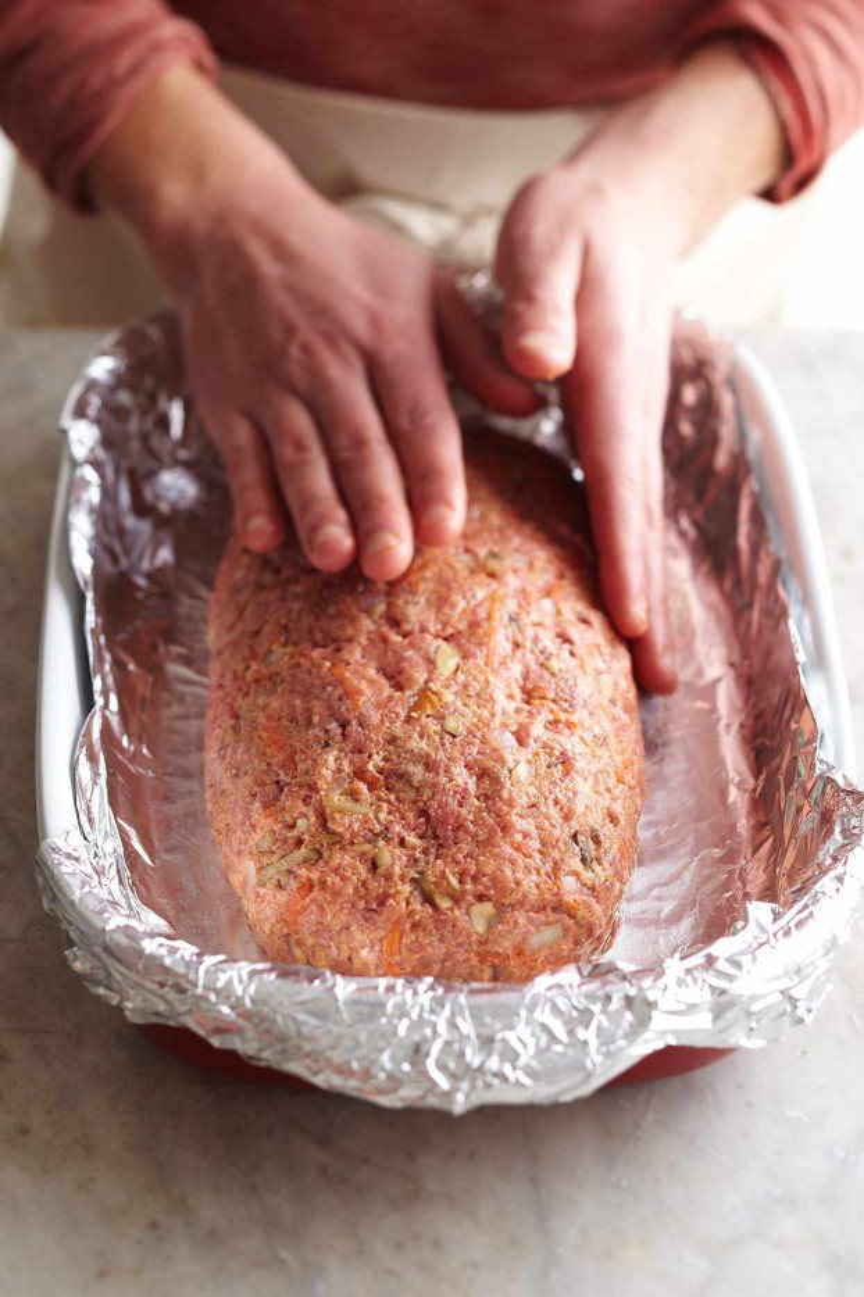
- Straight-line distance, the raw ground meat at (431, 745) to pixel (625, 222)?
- approx. 20.0 centimeters
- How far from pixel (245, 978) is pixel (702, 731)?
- approx. 19.2 centimeters
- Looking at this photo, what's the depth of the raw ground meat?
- approx. 56.0 centimeters
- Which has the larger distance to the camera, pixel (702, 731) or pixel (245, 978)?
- pixel (702, 731)
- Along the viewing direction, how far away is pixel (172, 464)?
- approx. 72.4 centimeters
